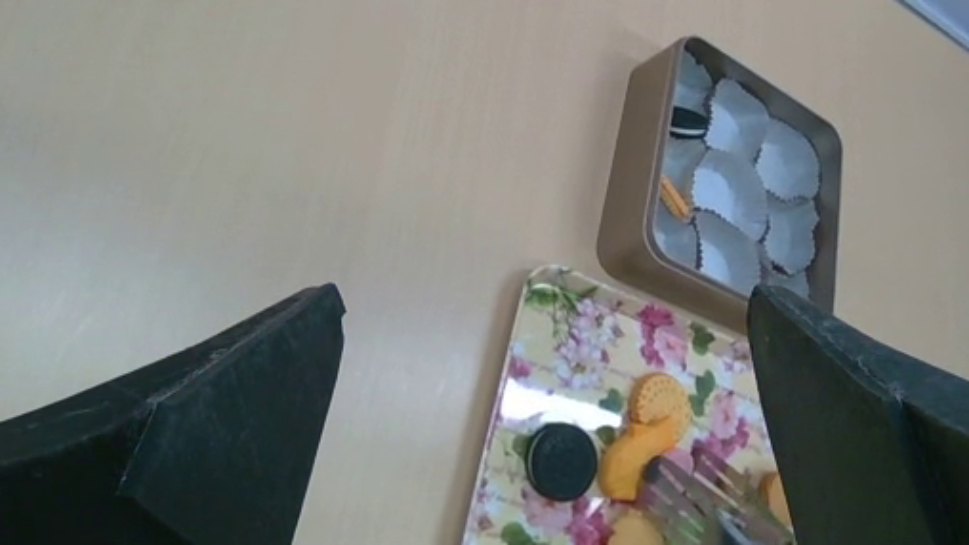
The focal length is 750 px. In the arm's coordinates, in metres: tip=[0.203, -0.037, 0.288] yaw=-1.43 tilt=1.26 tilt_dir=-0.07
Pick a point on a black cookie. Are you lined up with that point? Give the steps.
Black cookie: at (687, 126)
Going straight down, the gripper lands at: (259, 394)
Offset right in the image: about 0.273 m
Offset up in the image: about 0.205 m
Image right, in the arm's axes = (cos(yaw), sin(yaw)) = (cos(-1.43), sin(-1.43)) = (0.140, -0.990)
Image up, in the arm's axes = (-sin(yaw), cos(yaw)) = (0.990, 0.140)
Move = offset right * image right + offset up * image up = 0.273 * (0.140, -0.990) + 0.205 * (0.990, 0.140) = (0.241, -0.242) m
Target = tip + move = (0.203, -0.037) + (0.241, -0.242) = (0.444, -0.279) m
Distance to move = sqrt(0.241^2 + (-0.242)^2) = 0.342 m
Lined up (within 0.02 m)? 0.342 >= 0.02, so no
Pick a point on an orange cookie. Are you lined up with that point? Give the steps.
Orange cookie: at (674, 201)
Going straight down, the gripper lands at: (259, 394)
Offset right in the image: about 0.259 m
Offset up in the image: about 0.143 m
Image right, in the arm's axes = (cos(yaw), sin(yaw)) = (cos(-1.43), sin(-1.43)) = (0.140, -0.990)
Image up, in the arm's axes = (-sin(yaw), cos(yaw)) = (0.990, 0.140)
Move = offset right * image right + offset up * image up = 0.259 * (0.140, -0.990) + 0.143 * (0.990, 0.140) = (0.178, -0.236) m
Target = tip + move = (0.203, -0.037) + (0.178, -0.236) = (0.381, -0.273) m
Distance to move = sqrt(0.178^2 + (-0.236)^2) = 0.296 m
Lined up (within 0.02 m)? 0.296 >= 0.02, so no
